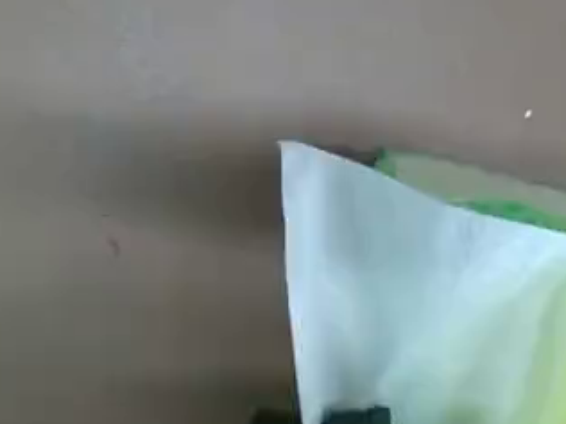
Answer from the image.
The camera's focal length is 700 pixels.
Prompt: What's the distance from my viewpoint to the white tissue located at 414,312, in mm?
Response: 155 mm or so.

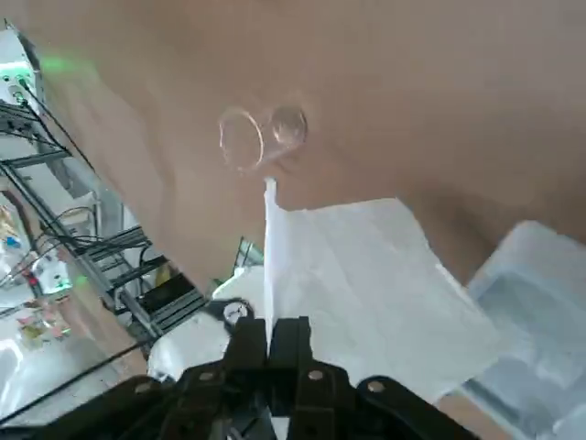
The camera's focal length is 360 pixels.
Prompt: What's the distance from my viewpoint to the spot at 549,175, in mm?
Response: 331 mm or so.

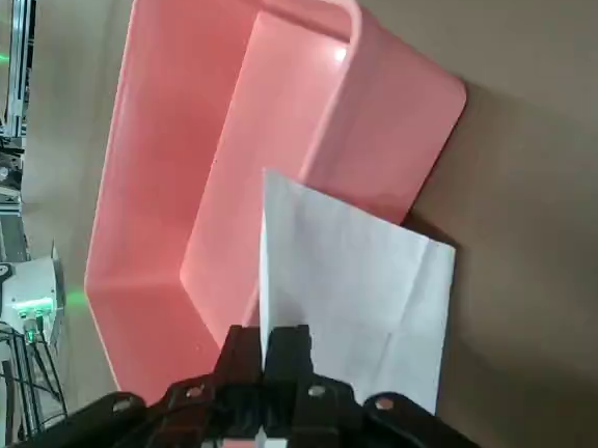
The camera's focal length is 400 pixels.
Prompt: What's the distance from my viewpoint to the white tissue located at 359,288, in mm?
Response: 178 mm or so.

